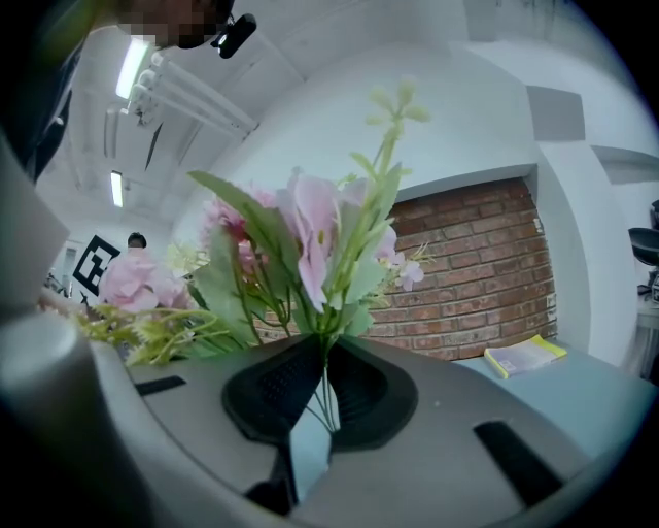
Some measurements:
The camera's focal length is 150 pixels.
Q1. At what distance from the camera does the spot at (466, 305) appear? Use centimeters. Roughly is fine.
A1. Depth: 46 cm.

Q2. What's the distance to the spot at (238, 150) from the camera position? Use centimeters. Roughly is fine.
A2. It's roughly 142 cm from the lens.

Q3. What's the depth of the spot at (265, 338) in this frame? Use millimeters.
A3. Maybe 932 mm.

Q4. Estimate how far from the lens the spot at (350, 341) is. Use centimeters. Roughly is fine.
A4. Close to 9 cm.

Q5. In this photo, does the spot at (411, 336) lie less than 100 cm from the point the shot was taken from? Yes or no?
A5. yes

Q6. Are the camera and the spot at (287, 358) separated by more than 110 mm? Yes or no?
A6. no

